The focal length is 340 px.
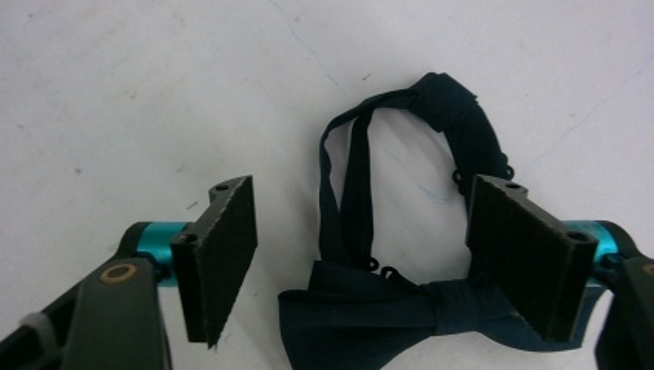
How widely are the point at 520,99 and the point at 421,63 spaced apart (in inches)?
1.89

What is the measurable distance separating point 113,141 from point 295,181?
7.2 centimetres

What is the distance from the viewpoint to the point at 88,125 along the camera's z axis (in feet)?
0.424

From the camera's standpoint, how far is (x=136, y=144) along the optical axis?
0.429 ft

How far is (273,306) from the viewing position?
0.131m

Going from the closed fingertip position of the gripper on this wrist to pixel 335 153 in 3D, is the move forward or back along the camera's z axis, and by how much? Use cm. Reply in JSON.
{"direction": "forward", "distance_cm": 2.6}

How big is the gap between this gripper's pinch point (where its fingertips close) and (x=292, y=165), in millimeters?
36

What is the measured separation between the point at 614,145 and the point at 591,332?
0.275 feet

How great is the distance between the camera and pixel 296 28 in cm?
14.2

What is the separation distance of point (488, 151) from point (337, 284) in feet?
0.246

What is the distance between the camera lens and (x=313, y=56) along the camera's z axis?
14.1cm

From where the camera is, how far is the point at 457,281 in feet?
0.373

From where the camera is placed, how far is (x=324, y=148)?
136 millimetres

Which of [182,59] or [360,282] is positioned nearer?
[360,282]

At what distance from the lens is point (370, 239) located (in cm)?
13.6

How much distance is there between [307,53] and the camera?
141mm

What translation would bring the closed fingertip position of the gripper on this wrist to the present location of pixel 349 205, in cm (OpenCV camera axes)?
(0.0, 0.2, 2.1)

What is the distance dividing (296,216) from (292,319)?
47 mm

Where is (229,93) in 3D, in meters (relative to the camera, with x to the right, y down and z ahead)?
(-0.040, -0.037, 0.136)

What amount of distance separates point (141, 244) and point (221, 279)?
1.8cm

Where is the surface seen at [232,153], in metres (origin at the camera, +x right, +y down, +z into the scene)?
(-0.038, -0.012, 0.134)

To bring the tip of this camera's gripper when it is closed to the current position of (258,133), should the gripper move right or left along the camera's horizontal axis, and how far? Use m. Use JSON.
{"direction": "left", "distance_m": 0.036}

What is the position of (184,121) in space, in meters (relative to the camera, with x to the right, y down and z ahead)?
(-0.057, -0.025, 0.133)
